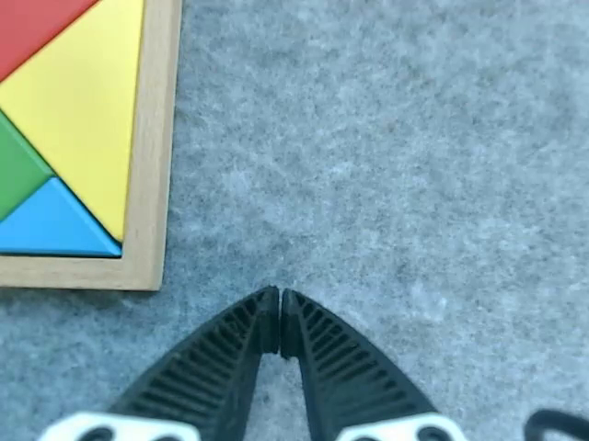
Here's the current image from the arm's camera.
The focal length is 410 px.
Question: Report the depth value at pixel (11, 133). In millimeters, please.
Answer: 135

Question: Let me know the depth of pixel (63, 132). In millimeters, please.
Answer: 135

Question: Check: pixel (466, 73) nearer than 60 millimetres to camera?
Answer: no

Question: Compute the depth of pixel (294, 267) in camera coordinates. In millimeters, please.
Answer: 138

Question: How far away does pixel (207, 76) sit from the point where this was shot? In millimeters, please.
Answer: 148

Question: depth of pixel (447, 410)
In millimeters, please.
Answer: 131

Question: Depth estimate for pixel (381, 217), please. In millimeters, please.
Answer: 140

